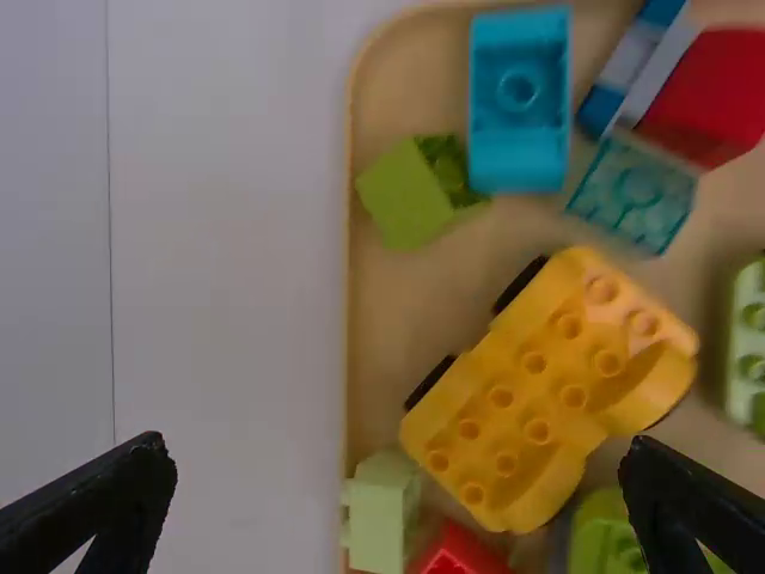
[request] In the end effector's frame, what is the left/right and up/down move toward the teal block at <634, 190>? No need to be exact.
[reply] right 3 inches, up 1 inch
[request] Say whether the light blue block at <519, 102> is less than 3 inches from the pincer tips.
[reply] no
[request] What up/down adjustment of the end effector, in its own frame, centers it on the pale green block at <379, 514>? No need to be exact.
[reply] down 3 inches
[request] would 4 inches of forward travel leave the gripper short of the pale green block at <379, 514>
[reply] no
[request] would 1.7 inches of forward travel leave the gripper short of the teal block at <634, 190>
[reply] yes
[request] 1 inch forward along the gripper axis — would that still leave it short of the yellow car at <538, 383>?
[reply] yes
[request] how far sideways is the yellow car at <538, 383> from the tool tip
No need to be exact.
[reply] right 2 inches
